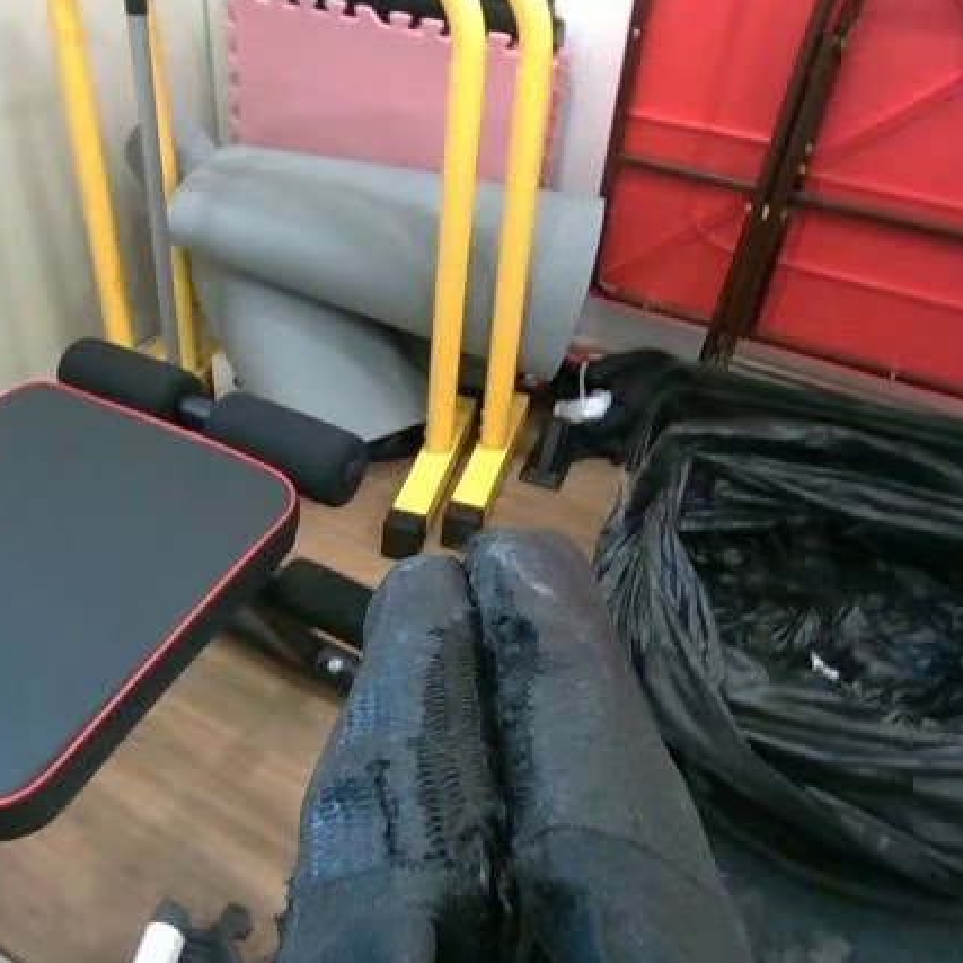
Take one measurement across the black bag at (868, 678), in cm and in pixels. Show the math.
Actual size ≈ 47.7 cm
Opposite edges: (827, 878), (923, 418)
Size in the image = √((923 - 827)² + (878 - 418)²) = 470 px
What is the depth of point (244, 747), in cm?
100.0
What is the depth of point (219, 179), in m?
1.24
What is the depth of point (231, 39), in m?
1.45
